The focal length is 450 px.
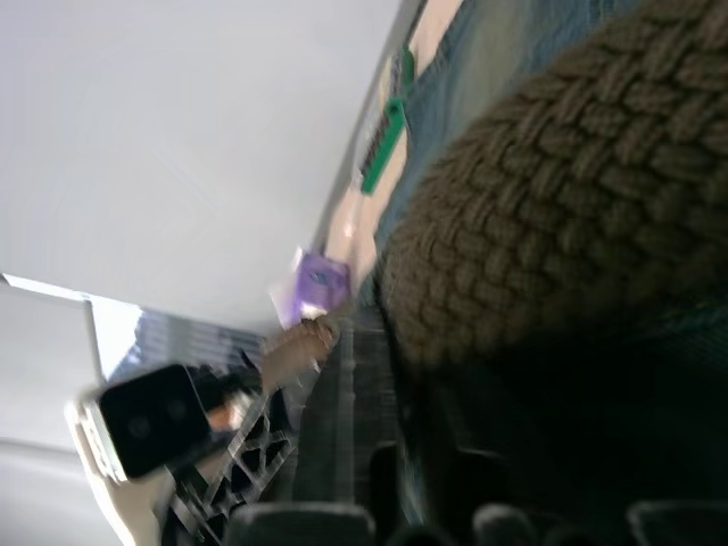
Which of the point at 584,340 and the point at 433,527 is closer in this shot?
the point at 433,527

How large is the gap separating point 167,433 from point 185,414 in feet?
0.034

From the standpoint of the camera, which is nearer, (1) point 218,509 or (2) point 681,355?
(2) point 681,355

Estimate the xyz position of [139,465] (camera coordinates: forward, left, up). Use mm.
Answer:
(173, 89, -76)

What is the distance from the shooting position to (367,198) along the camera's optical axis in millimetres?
590

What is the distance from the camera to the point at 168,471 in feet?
0.582

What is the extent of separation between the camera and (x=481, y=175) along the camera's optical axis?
0.070 m

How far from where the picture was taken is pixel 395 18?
2.217ft

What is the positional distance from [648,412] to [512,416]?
0.147 ft

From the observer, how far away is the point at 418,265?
0.243 ft

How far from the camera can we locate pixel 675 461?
8.8 centimetres

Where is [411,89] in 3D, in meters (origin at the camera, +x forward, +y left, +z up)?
(0.413, -0.042, 0.168)

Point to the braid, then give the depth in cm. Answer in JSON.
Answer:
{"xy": [568, 216], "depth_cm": 6.9}

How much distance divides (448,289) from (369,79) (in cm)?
75.9

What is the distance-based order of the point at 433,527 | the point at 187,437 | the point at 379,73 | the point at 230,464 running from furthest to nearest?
the point at 379,73 > the point at 187,437 > the point at 230,464 > the point at 433,527

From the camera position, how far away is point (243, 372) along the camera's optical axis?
0.708ft

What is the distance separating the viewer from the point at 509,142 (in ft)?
0.226

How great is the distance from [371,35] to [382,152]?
29.3 cm
